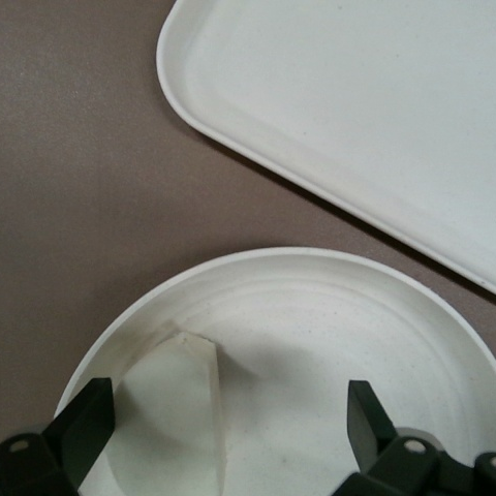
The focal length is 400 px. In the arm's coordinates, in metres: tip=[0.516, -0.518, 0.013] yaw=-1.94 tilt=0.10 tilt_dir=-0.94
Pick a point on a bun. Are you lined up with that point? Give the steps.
Bun: at (169, 413)
Going straight down, the gripper lands at: (230, 393)
Gap right in the picture ≈ -0.022 m
Gap up in the picture ≈ 0.003 m
Picture right, in the arm's axes = (cos(yaw), sin(yaw)) = (cos(-1.94), sin(-1.94)) = (-0.361, -0.933)
Picture up, in the arm's axes = (-sin(yaw), cos(yaw)) = (0.933, -0.361)
Move = gap right × picture right + gap up × picture up = -0.022 × (-0.361, -0.933) + 0.003 × (0.933, -0.361) = (0.011, 0.019) m
New position = tip + move = (0.516, -0.518) + (0.011, 0.019) = (0.527, -0.499) m
Length of the move = √(0.011² + 0.019²) = 0.022 m
Lined up (within 0.02 m)? 0.022 ≥ 0.02, so no
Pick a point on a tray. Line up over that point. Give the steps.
Tray: at (386, 124)
Going straight down, the gripper lands at: (230, 393)
Gap right in the picture ≈ 0.072 m
Gap up in the picture ≈ 0.118 m
Picture right, in the arm's axes = (cos(yaw), sin(yaw)) = (cos(-1.94), sin(-1.94)) = (-0.361, -0.933)
Picture up, in the arm's axes = (-sin(yaw), cos(yaw)) = (0.933, -0.361)
Move = gap right × picture right + gap up × picture up = 0.072 × (-0.361, -0.933) + 0.118 × (0.933, -0.361) = (0.084, -0.110) m
New position = tip + move = (0.516, -0.518) + (0.084, -0.110) = (0.600, -0.628) m
Length of the move = √(0.084² + (-0.110)²) = 0.138 m
Lined up to begin with (within 0.02 m)? 0.138 ≥ 0.02, so no
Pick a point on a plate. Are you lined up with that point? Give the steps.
Plate: at (335, 310)
Going straight down, the gripper lands at: (230, 393)
Gap right in the picture ≈ 0.046 m
Gap up in the picture ≈ 0.036 m
Picture right, in the arm's axes = (cos(yaw), sin(yaw)) = (cos(-1.94), sin(-1.94)) = (-0.361, -0.933)
Picture up, in the arm's axes = (-sin(yaw), cos(yaw)) = (0.933, -0.361)
Move = gap right × picture right + gap up × picture up = 0.046 × (-0.361, -0.933) + 0.036 × (0.933, -0.361) = (0.017, -0.056) m
New position = tip + move = (0.516, -0.518) + (0.017, -0.056) = (0.533, -0.574) m
Length of the move = √(0.017² + (-0.056)²) = 0.059 m
Lined up (within 0.02 m)? 0.059 ≥ 0.02, so no
